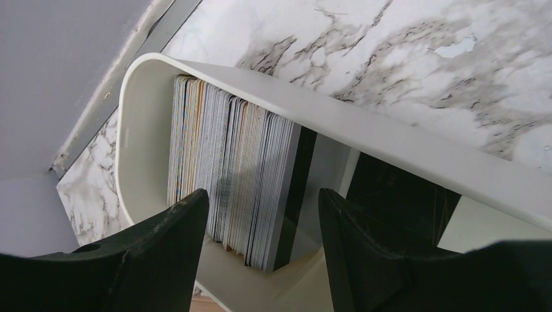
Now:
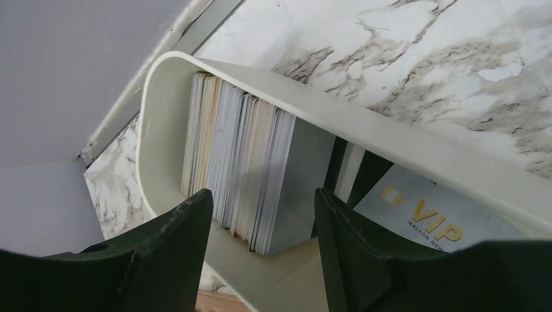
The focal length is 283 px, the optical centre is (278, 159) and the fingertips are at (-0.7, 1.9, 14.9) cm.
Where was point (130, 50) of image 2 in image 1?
[94, 53]
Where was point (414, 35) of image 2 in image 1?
[372, 18]
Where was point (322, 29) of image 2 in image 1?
[284, 18]
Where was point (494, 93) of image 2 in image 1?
[451, 69]
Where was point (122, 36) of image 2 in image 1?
[84, 38]
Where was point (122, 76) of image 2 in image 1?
[89, 81]
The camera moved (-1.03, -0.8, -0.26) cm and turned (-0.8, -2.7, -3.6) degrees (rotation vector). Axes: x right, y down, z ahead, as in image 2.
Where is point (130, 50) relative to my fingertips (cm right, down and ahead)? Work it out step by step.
Same point in image 1: (94, 53)
Lens distortion: small
Corrected for the turn = (94, 53) rotated by (0.8, 2.7, 3.6) degrees = (118, 41)
Disparity in x = 118 - 130 = -12 px
Pixels from centre = 118 - 278 = -160 px
Depth = (focal length · move right - pixels from centre · move ahead) / disparity = (283 · (-1.03) - (-160) · (-0.26)) / (-12) = (-291.49 - 41.6) / (-12) = -333.09 / (-12) = 27.8 cm
Right of the camera ≈ -14.7 cm
Down from the camera ≈ -10.9 cm
From the fingertips = (right, down, depth) - fingertips = (-14.7, -10.9, 27.8) - (-0.7, 1.9, 14.9) = (-14.0, -12.8, 12.9) cm
Between the fingers? no
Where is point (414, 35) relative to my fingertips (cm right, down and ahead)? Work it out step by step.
Same point in image 1: (372, 18)
Lens distortion: small
Corrected for the turn = (372, 18) rotated by (0.8, 2.7, 3.6) degrees = (397, 17)
Disparity in y = 17 - 35 = -18 px
Pixels from centre = 17 - 159 = -142 px
Depth = (focal length · move down - pixels from centre · move ahead) / disparity = (283 · (-0.8) - (-142) · (-0.26)) / (-18) = (-226.4 - 36.92) / (-18) = -263.32 / (-18) = 14.6 cm
Right of the camera = (x - centre x) · depth / focal length = (414 - 278) · 14.6 / 283 = 7.0 cm
Down from the camera = (y - centre y) · depth / focal length = (35 - 159) · 14.6 / 283 = -6.4 cm
From the fingertips = (right, down, depth) - fingertips = (7.0, -6.4, 14.6) - (-0.7, 1.9, 14.9) = (7.7, -8.3, -0.3) cm
Between the fingers? no
